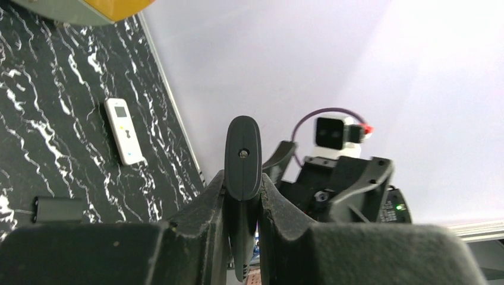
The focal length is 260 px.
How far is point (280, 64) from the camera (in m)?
0.72
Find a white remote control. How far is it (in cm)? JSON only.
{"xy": [116, 107], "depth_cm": 49.6}
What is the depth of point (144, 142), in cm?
58.9
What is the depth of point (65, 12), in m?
0.39
